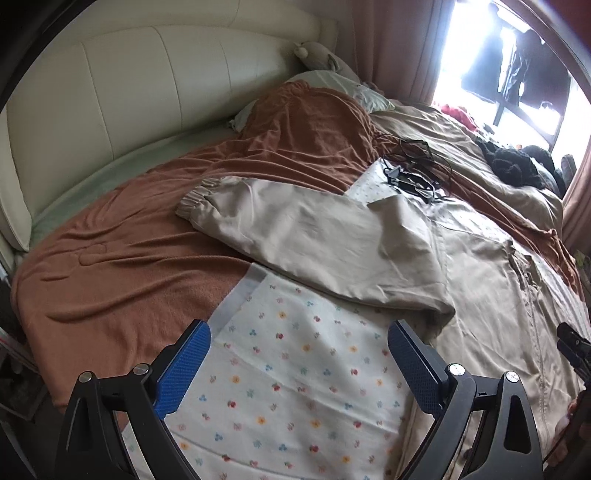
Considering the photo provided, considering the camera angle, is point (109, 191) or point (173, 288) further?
point (109, 191)

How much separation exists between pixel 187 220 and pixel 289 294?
19.1cm

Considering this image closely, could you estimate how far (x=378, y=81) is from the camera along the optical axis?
3.336ft

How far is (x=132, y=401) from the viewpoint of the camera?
0.047m

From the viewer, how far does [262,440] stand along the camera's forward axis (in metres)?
0.142

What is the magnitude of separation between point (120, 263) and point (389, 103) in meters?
0.993

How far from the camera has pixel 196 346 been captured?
92 mm

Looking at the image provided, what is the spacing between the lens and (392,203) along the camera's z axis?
38.3 cm

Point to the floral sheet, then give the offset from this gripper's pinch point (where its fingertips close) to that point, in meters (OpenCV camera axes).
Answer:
(296, 388), offset (0.000, 0.083, 0.048)

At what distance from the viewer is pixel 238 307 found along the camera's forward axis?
0.230 metres

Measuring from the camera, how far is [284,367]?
0.630 ft

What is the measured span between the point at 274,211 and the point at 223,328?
19.7 cm

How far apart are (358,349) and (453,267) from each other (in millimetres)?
263

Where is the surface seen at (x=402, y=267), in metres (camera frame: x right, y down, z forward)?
(0.141, 0.014, 0.278)

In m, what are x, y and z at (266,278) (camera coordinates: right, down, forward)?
(-0.035, 0.026, 0.261)

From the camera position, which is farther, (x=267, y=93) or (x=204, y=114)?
(x=267, y=93)

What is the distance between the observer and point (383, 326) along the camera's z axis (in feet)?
0.765

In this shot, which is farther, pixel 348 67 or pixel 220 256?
pixel 348 67
